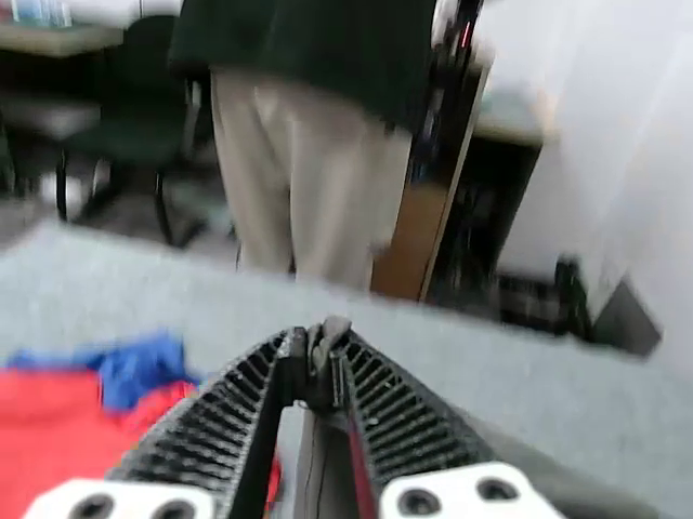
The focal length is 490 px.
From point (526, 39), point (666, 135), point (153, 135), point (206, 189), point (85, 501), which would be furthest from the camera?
point (206, 189)

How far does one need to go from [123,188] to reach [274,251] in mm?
1373

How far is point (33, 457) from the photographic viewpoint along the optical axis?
412mm

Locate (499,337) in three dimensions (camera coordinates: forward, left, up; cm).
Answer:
(57.9, -19.4, -10.0)

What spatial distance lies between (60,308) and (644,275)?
3.802 ft

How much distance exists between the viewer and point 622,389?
523mm

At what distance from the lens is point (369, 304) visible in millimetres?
616

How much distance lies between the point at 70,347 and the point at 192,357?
0.137 metres

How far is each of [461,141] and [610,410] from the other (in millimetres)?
667

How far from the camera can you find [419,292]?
1325 mm

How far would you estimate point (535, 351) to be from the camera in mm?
562

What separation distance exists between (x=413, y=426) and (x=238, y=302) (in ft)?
1.774

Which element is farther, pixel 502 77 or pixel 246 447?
pixel 502 77

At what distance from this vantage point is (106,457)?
41.3cm

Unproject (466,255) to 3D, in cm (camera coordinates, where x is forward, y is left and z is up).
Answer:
(175.9, -47.1, -1.0)

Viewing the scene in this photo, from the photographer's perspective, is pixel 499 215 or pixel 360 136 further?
pixel 499 215

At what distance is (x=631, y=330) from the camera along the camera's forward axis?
3.763ft

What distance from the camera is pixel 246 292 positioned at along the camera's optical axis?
0.625 m

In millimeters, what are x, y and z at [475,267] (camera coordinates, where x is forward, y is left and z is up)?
(1717, -493, -51)

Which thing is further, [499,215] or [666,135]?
[499,215]

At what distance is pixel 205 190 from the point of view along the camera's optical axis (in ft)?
6.773

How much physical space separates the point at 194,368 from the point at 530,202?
121.3 cm

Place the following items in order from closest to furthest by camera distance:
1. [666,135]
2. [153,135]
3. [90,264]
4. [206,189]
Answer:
[90,264] → [666,135] → [153,135] → [206,189]
